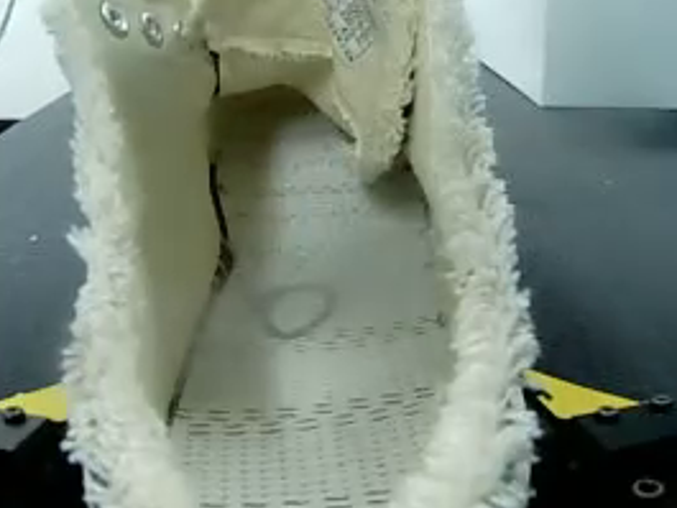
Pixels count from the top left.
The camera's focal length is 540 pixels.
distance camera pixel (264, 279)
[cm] Roughly 14.8 cm.
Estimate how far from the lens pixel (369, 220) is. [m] Roughly 0.165 m.
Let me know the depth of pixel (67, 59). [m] Roughly 0.100 m.
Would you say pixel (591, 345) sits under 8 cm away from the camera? No.
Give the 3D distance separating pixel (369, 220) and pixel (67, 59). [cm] Roughly 9.9 cm.
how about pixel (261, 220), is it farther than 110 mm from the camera Yes.
